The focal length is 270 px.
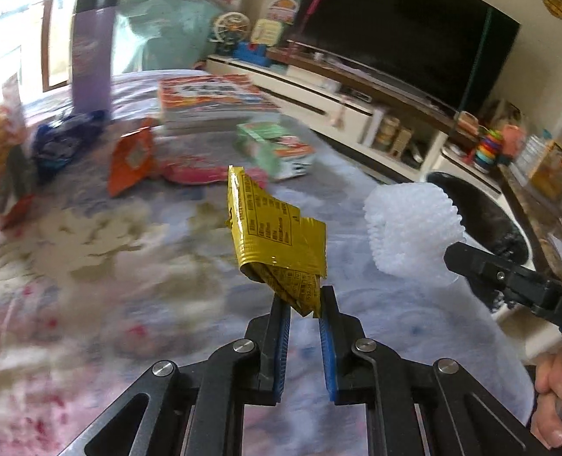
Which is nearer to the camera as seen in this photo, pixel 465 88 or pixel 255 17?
pixel 465 88

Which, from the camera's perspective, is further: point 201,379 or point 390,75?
point 390,75

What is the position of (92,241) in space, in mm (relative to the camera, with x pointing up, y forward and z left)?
(-10, 165, 143)

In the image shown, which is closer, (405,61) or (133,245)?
(133,245)

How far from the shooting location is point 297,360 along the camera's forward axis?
0.146 metres

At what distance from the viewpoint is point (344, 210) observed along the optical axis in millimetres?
248

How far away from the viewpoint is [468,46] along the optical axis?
0.859 metres

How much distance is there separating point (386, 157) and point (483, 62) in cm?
79.4

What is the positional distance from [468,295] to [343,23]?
1547 mm

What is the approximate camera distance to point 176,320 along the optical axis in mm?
146

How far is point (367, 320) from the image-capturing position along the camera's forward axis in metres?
0.174

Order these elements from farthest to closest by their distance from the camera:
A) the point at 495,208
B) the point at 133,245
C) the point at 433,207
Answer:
the point at 495,208, the point at 133,245, the point at 433,207

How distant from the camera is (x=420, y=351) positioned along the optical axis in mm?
160

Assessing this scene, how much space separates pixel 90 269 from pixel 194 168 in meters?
0.133

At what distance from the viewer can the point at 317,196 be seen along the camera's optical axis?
0.254m

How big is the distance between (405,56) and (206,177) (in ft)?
4.622

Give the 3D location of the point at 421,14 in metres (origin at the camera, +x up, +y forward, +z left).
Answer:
(1.112, 0.898, -0.691)

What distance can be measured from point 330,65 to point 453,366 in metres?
1.553

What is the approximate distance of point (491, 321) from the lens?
0.186m

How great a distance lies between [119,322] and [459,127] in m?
1.475

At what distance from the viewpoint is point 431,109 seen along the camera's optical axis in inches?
44.95

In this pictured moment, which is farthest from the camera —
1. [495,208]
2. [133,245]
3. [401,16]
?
[401,16]

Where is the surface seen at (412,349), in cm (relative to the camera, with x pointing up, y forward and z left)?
(-8.8, 16.1, -9.3)
